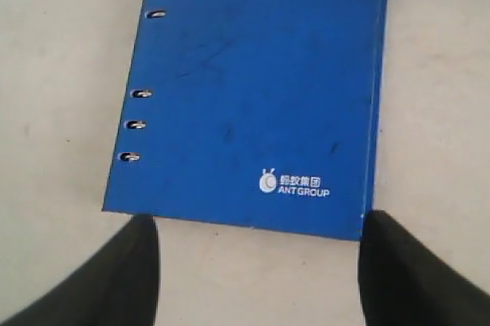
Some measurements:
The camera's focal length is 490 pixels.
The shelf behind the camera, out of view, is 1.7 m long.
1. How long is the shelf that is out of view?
1.7 m
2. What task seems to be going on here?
The gripper seems to be approaching the item on the surface, perhaps to pick it up or move it.
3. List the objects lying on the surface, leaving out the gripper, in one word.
Binder
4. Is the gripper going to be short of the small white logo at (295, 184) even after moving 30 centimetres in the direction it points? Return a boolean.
false
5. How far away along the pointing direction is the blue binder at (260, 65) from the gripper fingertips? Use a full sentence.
For the fingertips to be even with the blue binder at (260, 65), the arm must advance 15.4 centimetres.
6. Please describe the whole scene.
A blue ring-bound notebook or binder lies on a pale surface. Its cover has some dark marks and a white logo with Chinese characters and English text near the bottom. Two dark gripper fingers reach in from the lower corners of the view.
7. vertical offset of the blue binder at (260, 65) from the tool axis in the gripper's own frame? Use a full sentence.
In the wrist camera image, the vertical offset of the blue binder at (260, 65) from the gripper's pointing line is 0.5 centimetres up.
